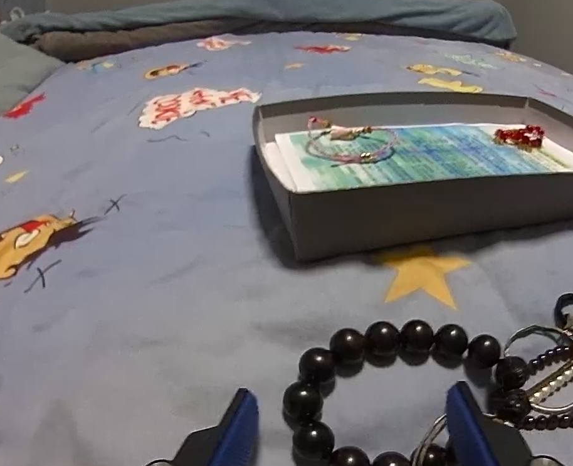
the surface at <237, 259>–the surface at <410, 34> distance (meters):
1.24
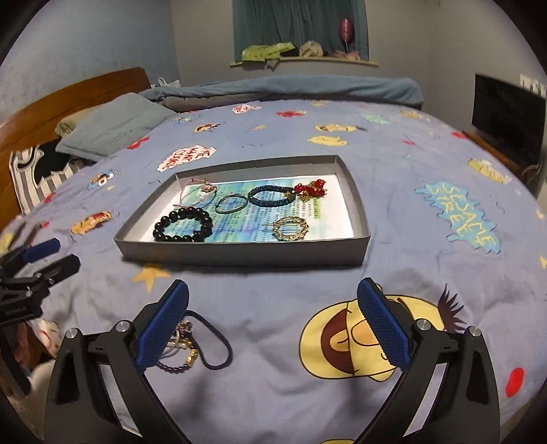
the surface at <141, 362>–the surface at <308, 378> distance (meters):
0.13
